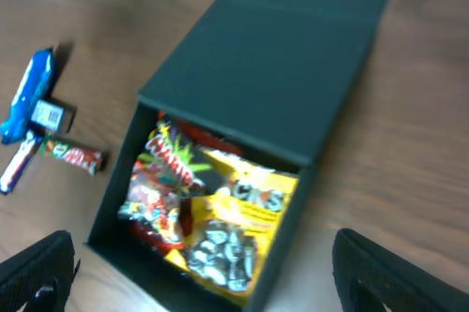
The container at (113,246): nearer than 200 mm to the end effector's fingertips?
no
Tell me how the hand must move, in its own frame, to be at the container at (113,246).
left 105 mm, down 196 mm and forward 208 mm
